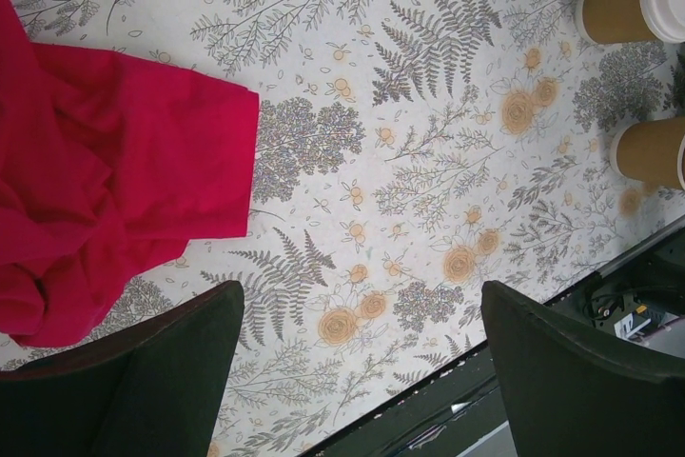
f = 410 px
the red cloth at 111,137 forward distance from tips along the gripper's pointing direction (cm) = 15
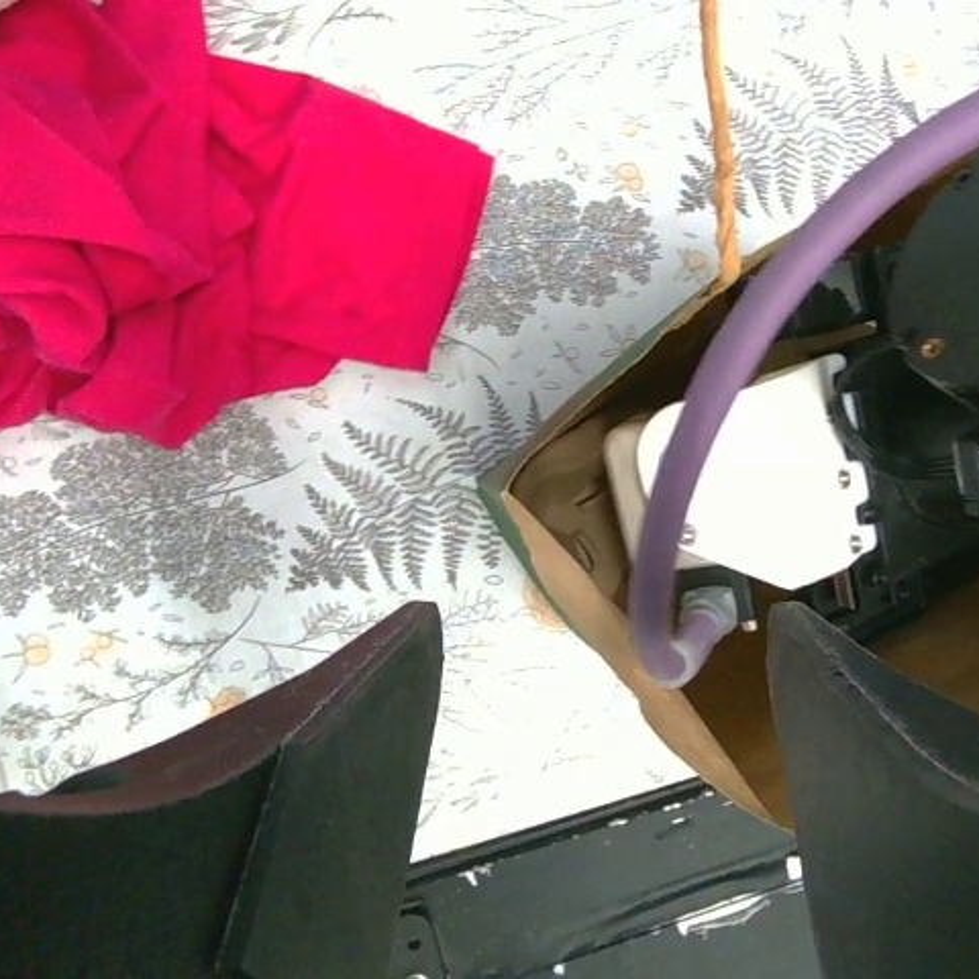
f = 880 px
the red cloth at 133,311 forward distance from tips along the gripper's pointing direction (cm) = 23
